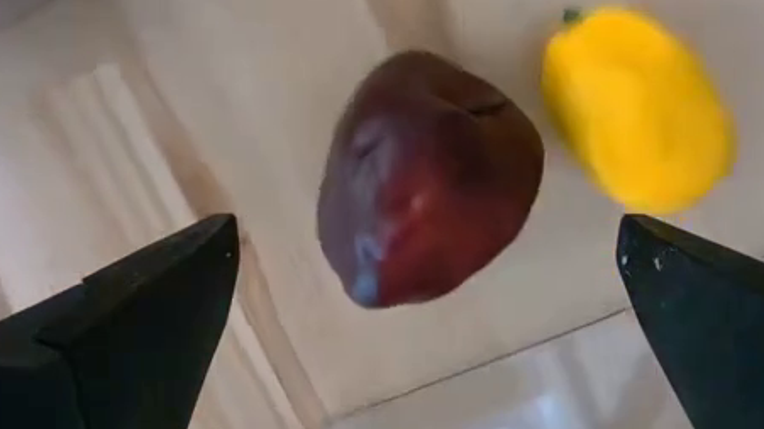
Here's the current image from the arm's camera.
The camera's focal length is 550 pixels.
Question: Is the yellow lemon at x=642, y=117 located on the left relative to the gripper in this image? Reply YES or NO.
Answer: NO.

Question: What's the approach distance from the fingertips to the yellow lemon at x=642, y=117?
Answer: Approx. 0.052 m.

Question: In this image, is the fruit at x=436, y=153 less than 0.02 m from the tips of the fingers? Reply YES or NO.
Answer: NO.

